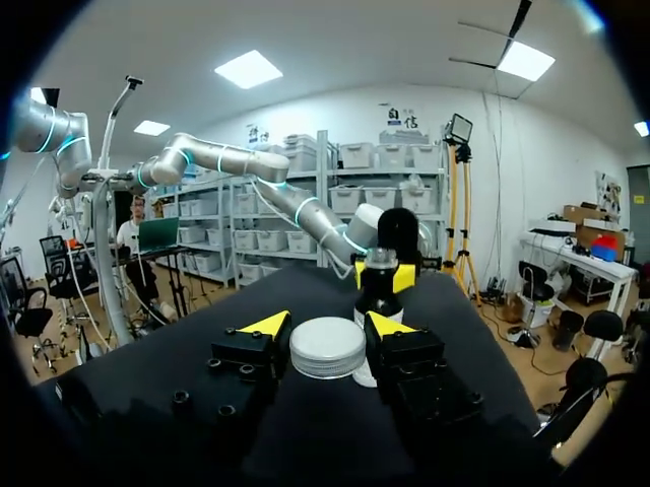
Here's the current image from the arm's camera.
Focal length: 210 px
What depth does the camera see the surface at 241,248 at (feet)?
Looks like 7.7 feet.
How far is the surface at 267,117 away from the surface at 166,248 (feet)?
They're about 7.5 feet apart.
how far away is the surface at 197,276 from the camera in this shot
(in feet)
Approximately 9.4 feet.
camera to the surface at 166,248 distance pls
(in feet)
Maybe 4.2 feet.
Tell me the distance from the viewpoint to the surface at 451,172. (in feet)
Close to 5.1 feet.
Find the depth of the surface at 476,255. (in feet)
Depth: 6.6 feet.
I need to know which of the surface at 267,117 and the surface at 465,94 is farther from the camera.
I think the surface at 267,117.
